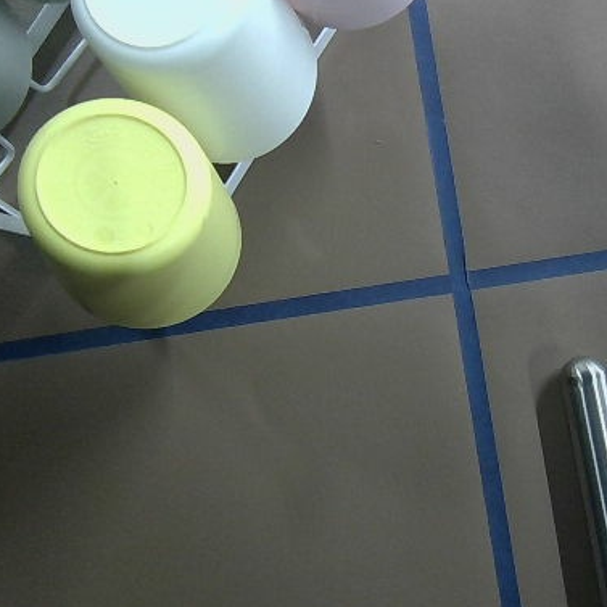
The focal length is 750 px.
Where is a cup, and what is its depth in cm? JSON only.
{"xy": [129, 210], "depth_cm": 22.8}
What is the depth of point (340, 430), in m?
0.379
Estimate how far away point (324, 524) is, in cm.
37.7
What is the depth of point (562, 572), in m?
0.375
